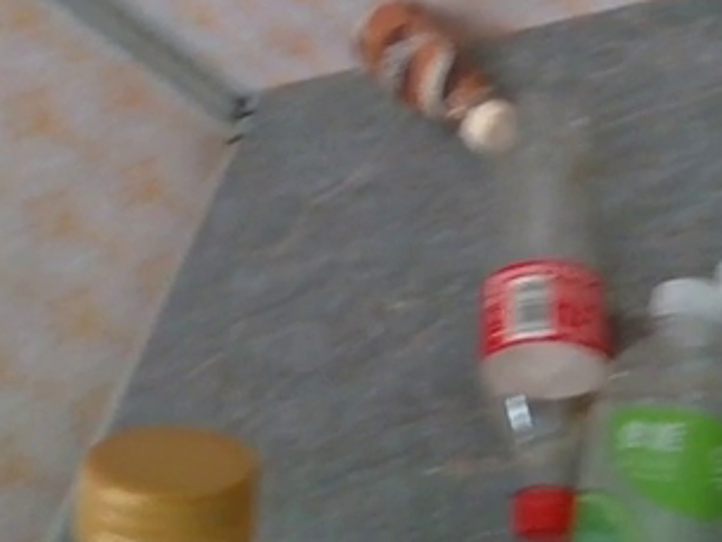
Give me the range from the camera to the spot at x=493, y=76.
Answer: 64 cm from the camera.
Give me the range from the camera to the spot at x=285, y=152.
Answer: 80 cm from the camera.
Give me the range from the camera to the spot at x=545, y=15.
Answer: 64 cm from the camera.
Give me the range from the camera to the spot at x=521, y=93.
Answer: 61 cm from the camera.
Give me the range from the camera to the spot at x=543, y=294.
Answer: 44 cm from the camera.
Give me the range from the camera to the spot at x=185, y=370.
Answer: 74 cm from the camera.
At what distance from the camera does the spot at x=301, y=169 appear?
Answer: Its depth is about 76 cm.
Checking: how far is the spot at x=543, y=294 from the spot at x=521, y=93?
Answer: Just about 22 cm.
